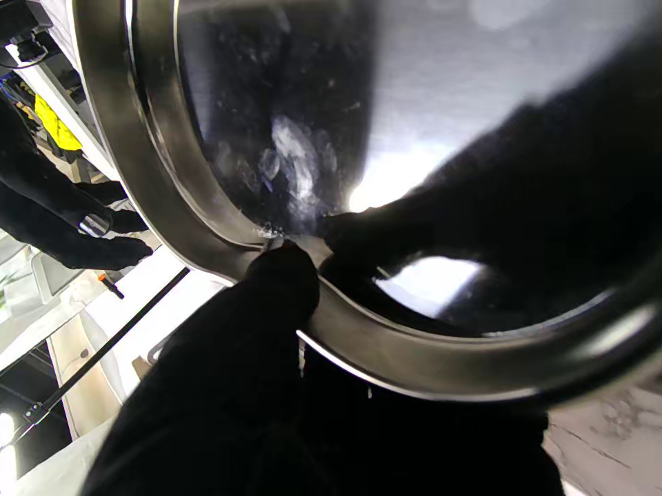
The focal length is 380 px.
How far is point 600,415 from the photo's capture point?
9.34 inches

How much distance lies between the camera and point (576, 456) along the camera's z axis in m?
0.29

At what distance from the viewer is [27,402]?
3.54 meters

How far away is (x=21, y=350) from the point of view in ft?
3.83

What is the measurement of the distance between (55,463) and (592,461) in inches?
38.73

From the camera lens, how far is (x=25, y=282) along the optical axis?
1382 millimetres

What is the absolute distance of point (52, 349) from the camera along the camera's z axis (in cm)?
265.1

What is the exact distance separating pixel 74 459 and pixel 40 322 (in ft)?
2.11

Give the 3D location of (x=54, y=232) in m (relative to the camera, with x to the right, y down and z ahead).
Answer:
(-0.200, -0.011, 0.263)

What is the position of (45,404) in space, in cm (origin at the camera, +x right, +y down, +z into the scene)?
(-66.6, 36.6, 83.2)

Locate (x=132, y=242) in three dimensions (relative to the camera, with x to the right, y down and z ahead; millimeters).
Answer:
(-157, -4, 291)

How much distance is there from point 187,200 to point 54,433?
3.39m

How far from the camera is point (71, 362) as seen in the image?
2479 millimetres

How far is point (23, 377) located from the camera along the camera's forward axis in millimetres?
3710

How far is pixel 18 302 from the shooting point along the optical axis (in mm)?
1307

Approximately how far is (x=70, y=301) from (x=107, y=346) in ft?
1.53
